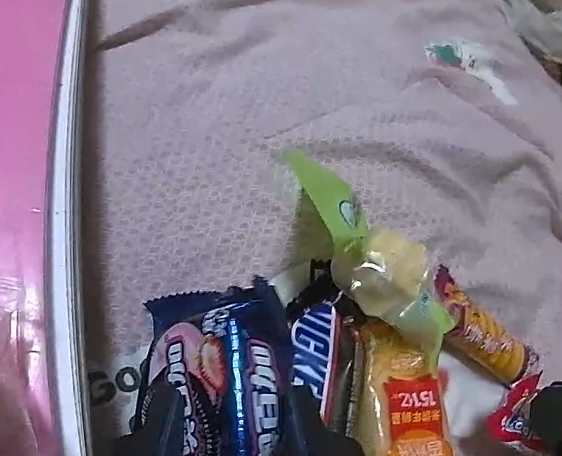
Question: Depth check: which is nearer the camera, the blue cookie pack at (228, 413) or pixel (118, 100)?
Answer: The closer one is the blue cookie pack at (228, 413).

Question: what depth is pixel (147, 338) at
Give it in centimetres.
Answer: Roughly 14.9cm from the viewpoint.

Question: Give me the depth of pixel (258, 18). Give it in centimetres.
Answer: Looks like 26.1cm.

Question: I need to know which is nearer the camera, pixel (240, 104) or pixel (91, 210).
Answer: Pixel (91, 210) is nearer.

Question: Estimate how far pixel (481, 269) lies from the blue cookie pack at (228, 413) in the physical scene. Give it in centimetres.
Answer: Roughly 17.2cm in a straight line.

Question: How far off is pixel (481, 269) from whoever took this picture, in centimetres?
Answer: Close to 22.5cm.

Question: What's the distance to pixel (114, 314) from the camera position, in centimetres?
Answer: I'd estimate 14.9cm.

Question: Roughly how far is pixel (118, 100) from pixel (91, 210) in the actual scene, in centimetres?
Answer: The distance is about 6.1cm.

